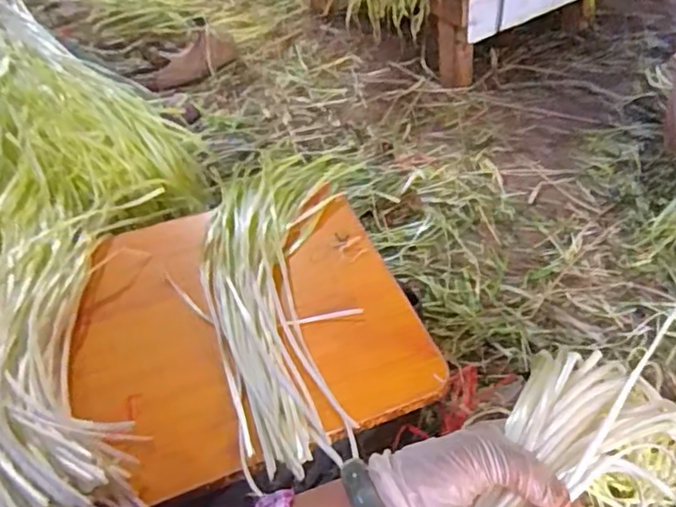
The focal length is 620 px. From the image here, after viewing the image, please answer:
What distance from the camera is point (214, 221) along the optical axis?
0.860 m

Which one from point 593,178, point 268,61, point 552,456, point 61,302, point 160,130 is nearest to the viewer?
point 552,456

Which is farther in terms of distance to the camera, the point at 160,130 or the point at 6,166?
the point at 160,130

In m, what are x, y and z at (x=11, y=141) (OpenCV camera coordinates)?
(-0.405, -0.132, 0.932)

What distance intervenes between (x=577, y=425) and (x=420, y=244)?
2.963ft

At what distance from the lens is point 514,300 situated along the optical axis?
3.630 feet

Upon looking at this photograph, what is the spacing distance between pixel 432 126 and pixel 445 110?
2.94 inches

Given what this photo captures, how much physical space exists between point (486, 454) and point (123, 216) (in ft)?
2.344

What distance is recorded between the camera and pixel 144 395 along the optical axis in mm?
675

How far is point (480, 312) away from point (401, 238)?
0.253 m

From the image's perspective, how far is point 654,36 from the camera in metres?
1.841

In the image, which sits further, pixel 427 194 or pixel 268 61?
pixel 268 61

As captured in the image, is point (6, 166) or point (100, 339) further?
point (6, 166)

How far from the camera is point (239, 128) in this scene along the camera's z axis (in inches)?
64.50

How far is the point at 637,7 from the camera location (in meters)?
1.931

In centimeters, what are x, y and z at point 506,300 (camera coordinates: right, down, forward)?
(31.4, 8.7, 111.0)

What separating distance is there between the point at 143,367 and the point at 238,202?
26.5 cm

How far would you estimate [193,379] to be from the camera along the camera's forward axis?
683mm

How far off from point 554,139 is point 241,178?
87.1 cm

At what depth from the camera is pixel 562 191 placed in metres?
1.331

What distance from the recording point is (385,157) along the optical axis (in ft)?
4.937

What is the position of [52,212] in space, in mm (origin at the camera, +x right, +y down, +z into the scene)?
(-350, -42, 893)

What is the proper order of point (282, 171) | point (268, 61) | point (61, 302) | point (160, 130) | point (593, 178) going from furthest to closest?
point (268, 61), point (593, 178), point (160, 130), point (282, 171), point (61, 302)
